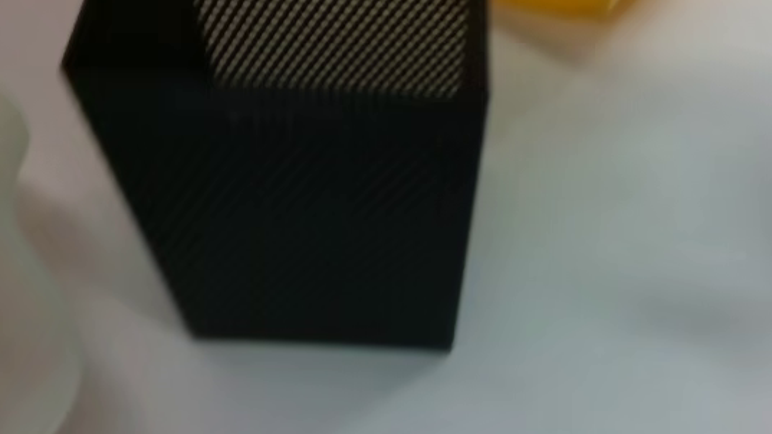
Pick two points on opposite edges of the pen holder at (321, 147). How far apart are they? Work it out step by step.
Physical span ≈ 7.0 cm
Edge pixels: (78, 105), (486, 105)
Span in pixels = 486 − 78 = 408 px
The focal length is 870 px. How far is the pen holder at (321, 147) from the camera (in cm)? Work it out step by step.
Distance from the camera = focal length × physical span ÷ span in pixels = 870 × 7.0 ÷ 408 = 14.9 cm
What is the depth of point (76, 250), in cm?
24.9
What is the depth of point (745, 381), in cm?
23.7
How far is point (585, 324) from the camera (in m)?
0.244
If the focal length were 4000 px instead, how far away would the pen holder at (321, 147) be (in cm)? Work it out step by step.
Distance from the camera = focal length × physical span ÷ span in pixels = 4000 × 7.0 ÷ 408 = 68.6 cm
